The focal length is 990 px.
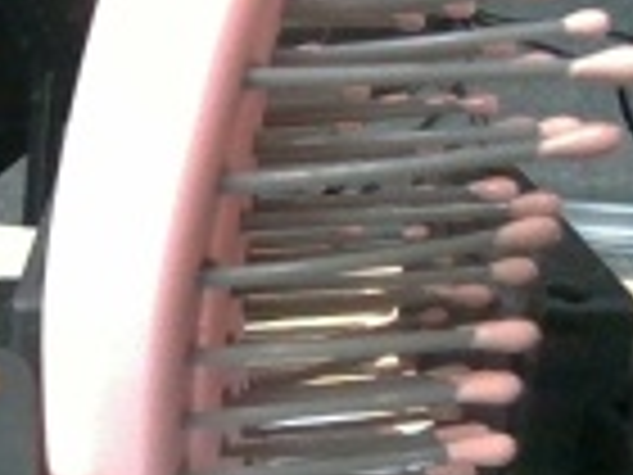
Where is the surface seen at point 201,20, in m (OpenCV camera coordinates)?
(-0.007, -0.014, 0.061)

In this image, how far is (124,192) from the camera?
0.205 ft

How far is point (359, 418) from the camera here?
77 millimetres

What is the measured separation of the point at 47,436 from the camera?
0.07 m

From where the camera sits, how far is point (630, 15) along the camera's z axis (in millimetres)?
1584

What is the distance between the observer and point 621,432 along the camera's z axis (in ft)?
0.26

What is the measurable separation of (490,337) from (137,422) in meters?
0.03

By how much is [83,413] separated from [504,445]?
33 millimetres

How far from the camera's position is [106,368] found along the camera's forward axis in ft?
0.21

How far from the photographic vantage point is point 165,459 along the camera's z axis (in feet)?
0.22

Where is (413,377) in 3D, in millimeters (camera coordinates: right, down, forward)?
(7, 10, 77)

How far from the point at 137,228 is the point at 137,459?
0.02m

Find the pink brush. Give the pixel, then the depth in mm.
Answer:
(155,196), 62 mm

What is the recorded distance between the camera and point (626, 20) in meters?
1.57
